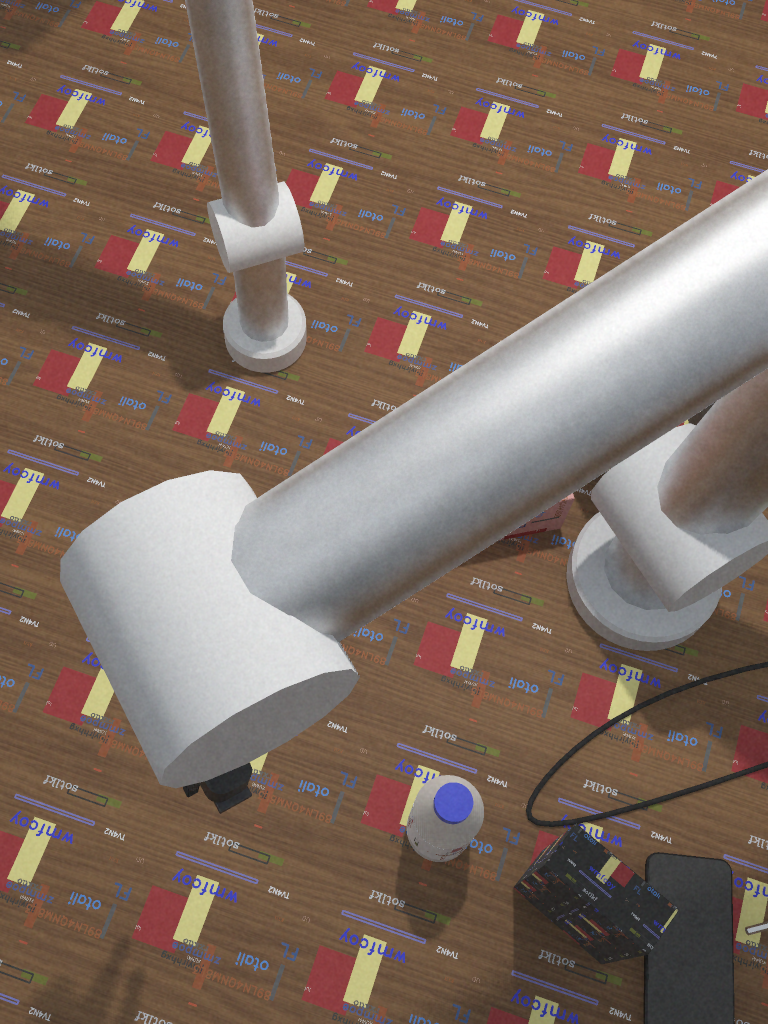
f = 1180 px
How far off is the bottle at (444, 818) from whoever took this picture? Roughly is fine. 904 mm
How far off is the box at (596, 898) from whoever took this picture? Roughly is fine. 862 mm
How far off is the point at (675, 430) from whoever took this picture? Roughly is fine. 968 mm
